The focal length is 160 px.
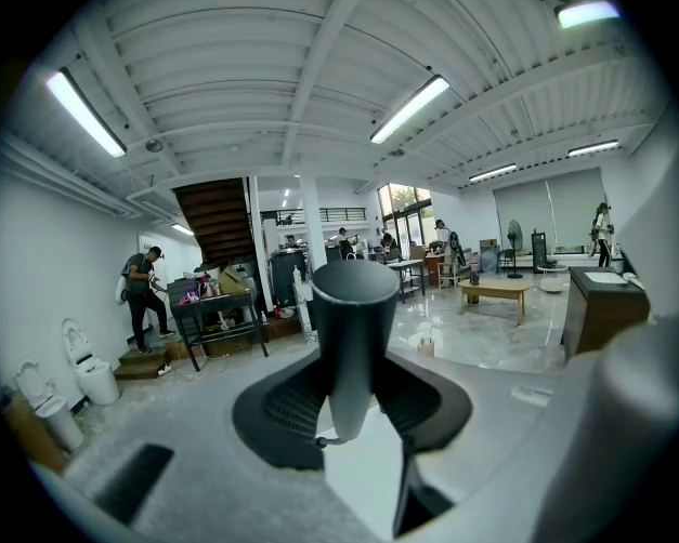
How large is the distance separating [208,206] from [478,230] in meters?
7.544

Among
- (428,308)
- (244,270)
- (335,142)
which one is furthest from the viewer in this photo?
(244,270)

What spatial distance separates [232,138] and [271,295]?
2438mm

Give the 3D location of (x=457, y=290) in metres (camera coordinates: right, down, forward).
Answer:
(2.652, 0.430, 3.170)

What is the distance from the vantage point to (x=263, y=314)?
2.325 m

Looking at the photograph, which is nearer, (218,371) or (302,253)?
(218,371)

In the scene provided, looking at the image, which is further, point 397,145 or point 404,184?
point 404,184

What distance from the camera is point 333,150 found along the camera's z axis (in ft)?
7.930

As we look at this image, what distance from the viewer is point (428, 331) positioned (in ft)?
6.180

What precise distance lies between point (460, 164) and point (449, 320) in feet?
11.971

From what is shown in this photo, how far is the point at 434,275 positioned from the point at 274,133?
4.444 metres

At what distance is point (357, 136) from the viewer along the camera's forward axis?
2087 millimetres

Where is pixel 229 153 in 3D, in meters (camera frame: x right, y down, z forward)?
(-1.662, -1.767, 1.861)

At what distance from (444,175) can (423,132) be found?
2.168 metres

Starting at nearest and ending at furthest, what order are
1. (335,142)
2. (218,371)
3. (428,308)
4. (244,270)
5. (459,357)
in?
(459,357) < (218,371) < (335,142) < (428,308) < (244,270)

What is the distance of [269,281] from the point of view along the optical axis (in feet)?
9.179

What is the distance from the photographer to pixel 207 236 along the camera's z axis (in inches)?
123.15

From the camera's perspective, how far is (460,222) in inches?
192.53

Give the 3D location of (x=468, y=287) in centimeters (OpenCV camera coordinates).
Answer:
(180.6, 22.2, 192.2)

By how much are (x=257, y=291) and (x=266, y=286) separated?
0.601 metres

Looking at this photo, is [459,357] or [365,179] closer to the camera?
[459,357]

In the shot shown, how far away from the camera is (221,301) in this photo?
5.499 feet

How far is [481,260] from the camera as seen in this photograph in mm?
4167
